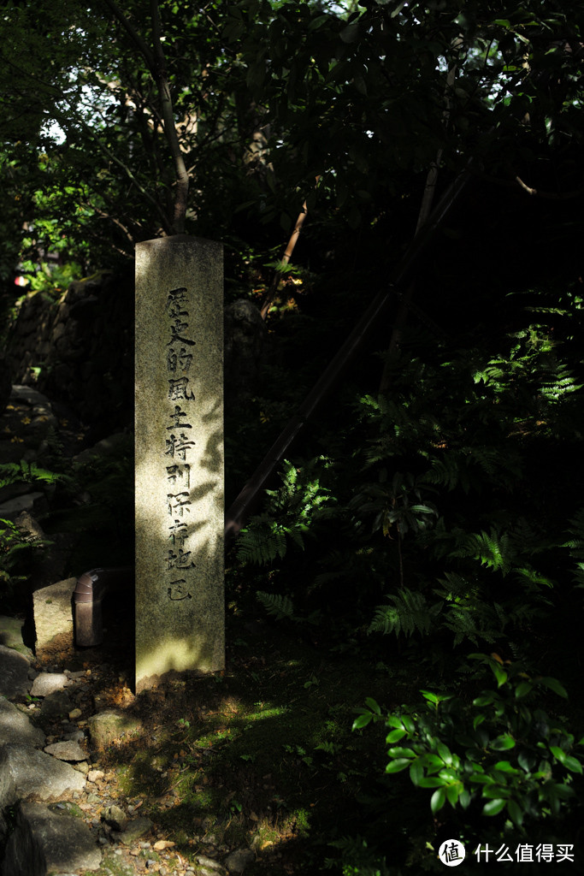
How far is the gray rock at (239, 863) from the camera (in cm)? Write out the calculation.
Edges: (224, 860), (252, 860)
True size ≈ 13.8 cm
Size in pixels = 252 - 224 = 28 px
Focal length ≈ 610 px
Depth = focal length * true size / size in pixels = 610 * 13.8 / 28 = 300.6 cm
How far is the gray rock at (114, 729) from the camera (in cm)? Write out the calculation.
Edges: (90, 741), (140, 720)
True size ≈ 34.2 cm
Size in pixels = sqrt((140 - 90)^2 + (741 - 720)^2) = 54 px
Depth = focal length * true size / size in pixels = 610 * 34.2 / 54 = 386.3 cm
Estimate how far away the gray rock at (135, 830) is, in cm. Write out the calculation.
Edges: (118, 838), (151, 820)
True size ≈ 19.5 cm
Size in pixels = sqrt((151 - 118)^2 + (838 - 820)^2) = 38 px
Depth = focal length * true size / size in pixels = 610 * 19.5 / 38 = 313.0 cm
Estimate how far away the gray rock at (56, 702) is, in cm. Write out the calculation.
Edges: (41, 705), (73, 705)
True size ≈ 22.2 cm
Size in pixels = 73 - 41 = 32 px
Depth = focal length * true size / size in pixels = 610 * 22.2 / 32 = 423.2 cm
